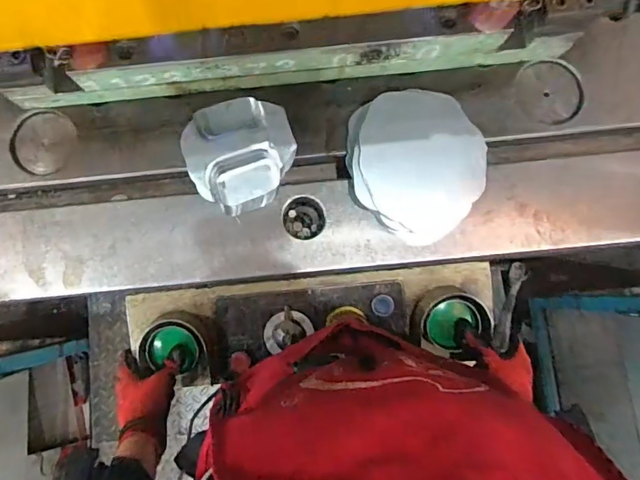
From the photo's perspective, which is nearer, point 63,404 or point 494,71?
point 494,71

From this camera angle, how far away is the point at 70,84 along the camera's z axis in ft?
1.687

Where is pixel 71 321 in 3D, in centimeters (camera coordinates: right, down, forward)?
(-84.6, 27.8, 152.5)

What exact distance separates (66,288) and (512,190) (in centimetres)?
55.6

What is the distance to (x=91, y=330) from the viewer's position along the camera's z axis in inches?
51.85

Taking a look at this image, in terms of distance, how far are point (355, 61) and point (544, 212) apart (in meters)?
0.293

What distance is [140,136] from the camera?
58.2cm

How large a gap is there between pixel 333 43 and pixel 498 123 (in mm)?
233

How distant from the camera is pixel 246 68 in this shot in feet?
1.735

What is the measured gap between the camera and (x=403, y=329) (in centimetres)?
64.1

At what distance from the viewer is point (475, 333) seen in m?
0.620

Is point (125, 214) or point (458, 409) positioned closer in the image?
point (458, 409)

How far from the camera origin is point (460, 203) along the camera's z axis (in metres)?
0.563

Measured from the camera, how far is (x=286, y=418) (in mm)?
284

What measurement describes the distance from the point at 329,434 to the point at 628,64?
1.942 feet

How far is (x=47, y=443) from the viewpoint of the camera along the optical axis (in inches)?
51.47

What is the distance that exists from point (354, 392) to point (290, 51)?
382 mm

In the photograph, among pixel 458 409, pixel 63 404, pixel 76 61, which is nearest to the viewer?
pixel 458 409

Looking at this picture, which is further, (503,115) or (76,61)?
(503,115)

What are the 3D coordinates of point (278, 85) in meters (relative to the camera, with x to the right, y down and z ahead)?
(-0.054, -0.196, 0.577)

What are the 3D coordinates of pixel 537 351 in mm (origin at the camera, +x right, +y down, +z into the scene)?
(619, 318, 1423)

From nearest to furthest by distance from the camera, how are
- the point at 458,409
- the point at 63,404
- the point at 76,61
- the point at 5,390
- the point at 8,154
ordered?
1. the point at 458,409
2. the point at 76,61
3. the point at 8,154
4. the point at 5,390
5. the point at 63,404

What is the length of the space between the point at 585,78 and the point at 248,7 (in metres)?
0.577
